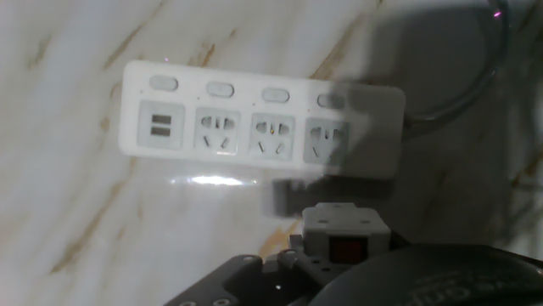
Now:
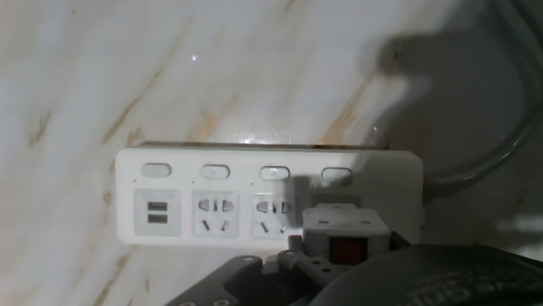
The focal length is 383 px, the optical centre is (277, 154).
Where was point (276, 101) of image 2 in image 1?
[274, 37]
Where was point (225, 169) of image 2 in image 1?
[230, 88]
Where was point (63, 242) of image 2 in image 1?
[55, 165]
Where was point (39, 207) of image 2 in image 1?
[32, 129]
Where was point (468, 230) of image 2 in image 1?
[439, 162]
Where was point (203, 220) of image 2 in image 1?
[204, 136]
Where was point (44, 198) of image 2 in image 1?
[38, 120]
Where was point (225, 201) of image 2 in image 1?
[227, 119]
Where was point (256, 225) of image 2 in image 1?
[254, 145]
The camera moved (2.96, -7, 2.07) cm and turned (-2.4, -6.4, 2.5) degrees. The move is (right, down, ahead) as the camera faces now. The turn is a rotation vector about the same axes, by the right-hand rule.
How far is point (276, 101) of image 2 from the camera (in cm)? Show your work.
Match in image 1: (274, 37)
Lens distortion: small
Corrected for the turn = (274, 37) rotated by (2.4, 6.4, -2.5) degrees = (312, 18)
Disparity in y = 18 - 101 = -83 px
Pixels from centre = 18 - 154 = -136 px
Depth = (focal length * move down - pixels from centre * move ahead) / disparity = (383 * (-7) - (-136) * 2.07) / (-83) = (-2681 - (-281.52)) / (-83) = -2399.48 / (-83) = 28.9 cm
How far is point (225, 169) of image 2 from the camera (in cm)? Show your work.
Match in image 1: (230, 88)
Lens distortion: small
Corrected for the turn = (230, 88) rotated by (2.4, 6.4, -2.5) degrees = (270, 73)
Disparity in y = 73 - 169 = -96 px
Pixels from centre = 73 - 154 = -81 px
Depth = (focal length * move down - pixels from centre * move ahead) / disparity = (383 * (-7) - (-81) * 2.07) / (-96) = (-2681 - (-167.67)) / (-96) = -2513.33 / (-96) = 26.2 cm
